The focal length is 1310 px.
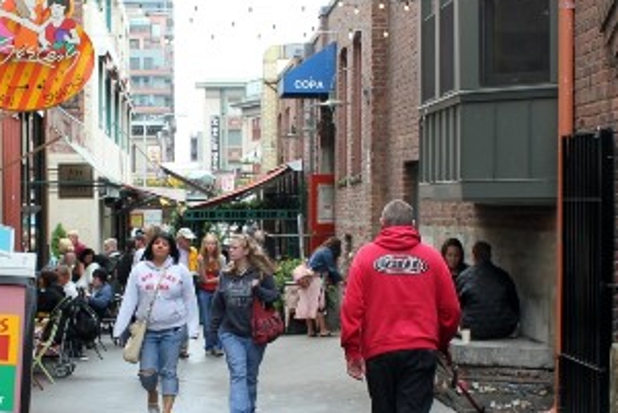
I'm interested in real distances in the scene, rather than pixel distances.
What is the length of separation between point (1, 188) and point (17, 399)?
10.8m

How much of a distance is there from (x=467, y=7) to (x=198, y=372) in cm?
609

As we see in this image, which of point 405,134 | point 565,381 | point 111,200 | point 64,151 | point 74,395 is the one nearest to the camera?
point 565,381

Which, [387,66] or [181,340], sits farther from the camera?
[387,66]

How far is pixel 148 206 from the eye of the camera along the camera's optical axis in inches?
1375

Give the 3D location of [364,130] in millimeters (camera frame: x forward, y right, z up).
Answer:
(22164, 919, 1266)

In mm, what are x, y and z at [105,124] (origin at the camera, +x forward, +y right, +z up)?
(37283, -5802, 2342)

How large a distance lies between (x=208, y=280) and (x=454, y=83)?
5969 millimetres

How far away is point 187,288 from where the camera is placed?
11194mm

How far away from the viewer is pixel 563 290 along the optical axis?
1052cm

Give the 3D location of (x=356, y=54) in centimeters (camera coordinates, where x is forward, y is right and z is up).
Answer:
(2344, 82, 268)

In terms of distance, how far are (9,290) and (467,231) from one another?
8.72 metres

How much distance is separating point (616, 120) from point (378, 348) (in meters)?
3.02

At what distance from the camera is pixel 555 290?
10919 mm

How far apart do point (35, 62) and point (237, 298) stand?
310cm

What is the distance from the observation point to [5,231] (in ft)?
24.7

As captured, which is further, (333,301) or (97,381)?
(333,301)

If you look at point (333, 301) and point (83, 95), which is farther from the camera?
point (83, 95)

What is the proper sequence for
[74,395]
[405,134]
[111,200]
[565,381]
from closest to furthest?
[565,381] → [74,395] → [405,134] → [111,200]

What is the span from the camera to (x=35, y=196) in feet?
69.1

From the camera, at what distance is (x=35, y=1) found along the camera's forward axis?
12.4m

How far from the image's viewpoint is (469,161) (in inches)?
444

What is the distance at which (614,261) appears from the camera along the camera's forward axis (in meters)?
9.64
